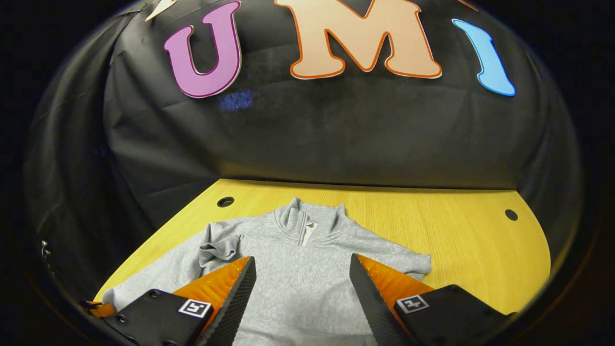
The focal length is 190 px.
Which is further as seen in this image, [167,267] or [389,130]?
[389,130]

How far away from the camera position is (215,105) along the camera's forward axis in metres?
0.450

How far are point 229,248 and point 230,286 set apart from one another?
0.923ft

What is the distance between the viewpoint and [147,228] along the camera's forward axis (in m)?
0.628

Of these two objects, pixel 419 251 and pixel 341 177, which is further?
pixel 341 177

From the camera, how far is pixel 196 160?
0.556 m

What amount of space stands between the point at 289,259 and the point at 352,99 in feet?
1.350

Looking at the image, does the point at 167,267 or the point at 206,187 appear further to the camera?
the point at 206,187

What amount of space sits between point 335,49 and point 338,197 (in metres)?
0.426

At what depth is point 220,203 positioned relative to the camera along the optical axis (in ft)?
1.730

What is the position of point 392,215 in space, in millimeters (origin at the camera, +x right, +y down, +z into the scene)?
(200, 109, 398)

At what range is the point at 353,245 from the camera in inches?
12.59

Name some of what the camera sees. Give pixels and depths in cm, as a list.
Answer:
- collar (308, 222): 41.4 cm

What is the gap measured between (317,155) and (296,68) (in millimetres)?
261

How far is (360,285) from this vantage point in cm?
10.8

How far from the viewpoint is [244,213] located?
47.7 cm

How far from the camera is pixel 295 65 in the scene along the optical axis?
1.219 feet

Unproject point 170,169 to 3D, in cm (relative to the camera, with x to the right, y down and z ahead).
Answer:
(-50.8, -2.2, 56.0)
